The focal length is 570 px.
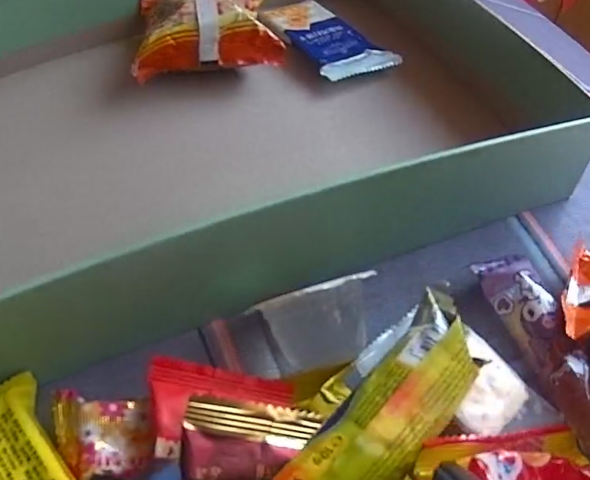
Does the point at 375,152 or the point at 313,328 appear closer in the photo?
the point at 313,328

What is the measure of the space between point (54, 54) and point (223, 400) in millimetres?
280

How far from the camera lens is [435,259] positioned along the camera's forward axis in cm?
25.0

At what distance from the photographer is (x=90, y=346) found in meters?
0.197

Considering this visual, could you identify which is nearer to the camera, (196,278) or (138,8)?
(196,278)

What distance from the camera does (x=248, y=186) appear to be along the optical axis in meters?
0.268

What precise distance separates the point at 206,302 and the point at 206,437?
6.4 centimetres

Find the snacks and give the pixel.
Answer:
(312, 453)

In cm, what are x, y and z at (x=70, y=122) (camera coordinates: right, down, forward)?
(-12.4, -6.9, 29.8)

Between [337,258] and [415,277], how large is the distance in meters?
0.039

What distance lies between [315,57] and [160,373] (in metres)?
0.211

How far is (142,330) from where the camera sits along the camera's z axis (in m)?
0.205

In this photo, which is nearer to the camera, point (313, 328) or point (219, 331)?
point (313, 328)

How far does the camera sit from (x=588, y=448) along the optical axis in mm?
186

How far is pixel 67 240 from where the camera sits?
24.3 cm

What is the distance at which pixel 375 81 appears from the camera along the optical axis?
0.331m

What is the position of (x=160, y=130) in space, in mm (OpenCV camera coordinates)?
(-70, -59, 293)

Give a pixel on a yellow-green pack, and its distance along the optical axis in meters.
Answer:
[358,445], 0.146 meters

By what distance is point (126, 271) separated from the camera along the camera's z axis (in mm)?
178
